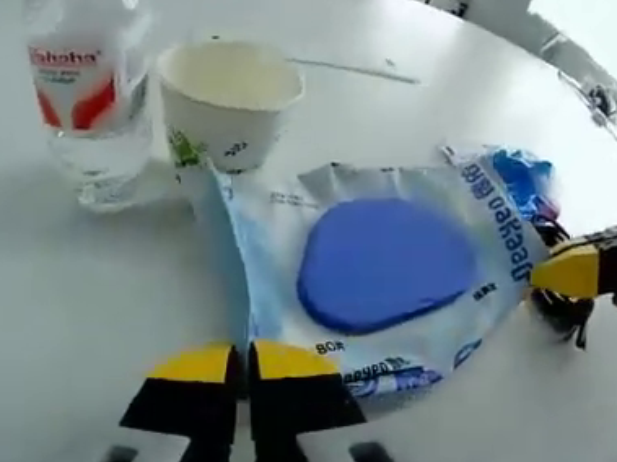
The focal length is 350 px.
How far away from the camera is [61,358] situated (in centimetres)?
12.3

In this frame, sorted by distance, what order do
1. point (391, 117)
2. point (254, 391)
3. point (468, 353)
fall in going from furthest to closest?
point (391, 117), point (468, 353), point (254, 391)

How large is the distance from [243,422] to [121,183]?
0.138 metres

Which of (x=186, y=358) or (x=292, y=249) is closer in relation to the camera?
(x=186, y=358)

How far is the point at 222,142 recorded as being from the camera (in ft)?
0.495

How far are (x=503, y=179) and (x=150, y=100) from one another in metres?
0.334

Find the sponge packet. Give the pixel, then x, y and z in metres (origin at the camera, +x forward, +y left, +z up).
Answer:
(388, 277), at (0.159, -0.038, -0.022)

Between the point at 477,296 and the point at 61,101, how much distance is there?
0.226 metres

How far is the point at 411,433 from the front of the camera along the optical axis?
0.154 metres

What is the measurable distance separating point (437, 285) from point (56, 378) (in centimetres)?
18.9

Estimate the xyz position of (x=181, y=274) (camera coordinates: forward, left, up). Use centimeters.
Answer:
(17.1, 6.6, -2.4)

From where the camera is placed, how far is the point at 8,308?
123 mm

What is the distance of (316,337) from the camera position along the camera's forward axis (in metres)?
0.138

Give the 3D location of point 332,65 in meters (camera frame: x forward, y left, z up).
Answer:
(0.363, -0.034, 0.188)

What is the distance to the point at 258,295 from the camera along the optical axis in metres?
0.137

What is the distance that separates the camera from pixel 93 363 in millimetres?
129

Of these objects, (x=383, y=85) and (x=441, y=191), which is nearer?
(x=441, y=191)

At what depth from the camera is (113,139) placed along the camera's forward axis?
0.447 ft
